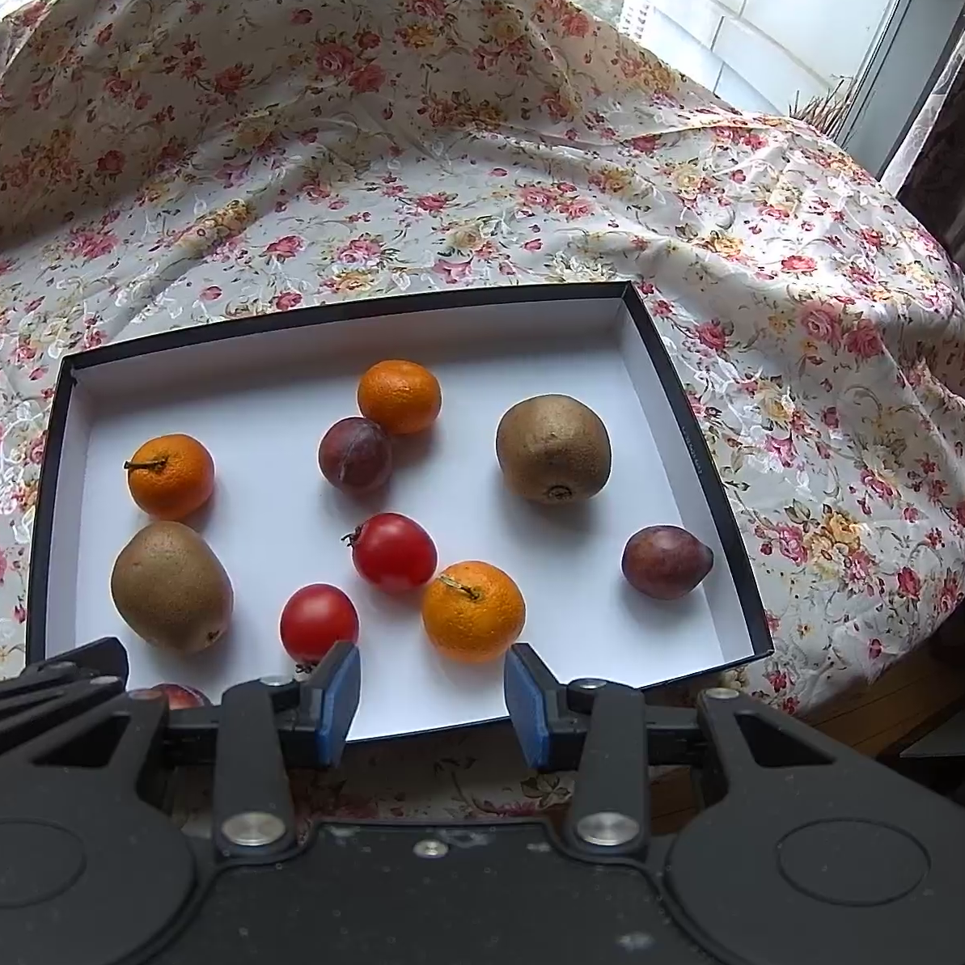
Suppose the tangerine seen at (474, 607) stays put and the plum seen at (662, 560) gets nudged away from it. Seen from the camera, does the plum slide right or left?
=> Right
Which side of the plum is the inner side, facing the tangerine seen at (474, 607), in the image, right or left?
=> Left
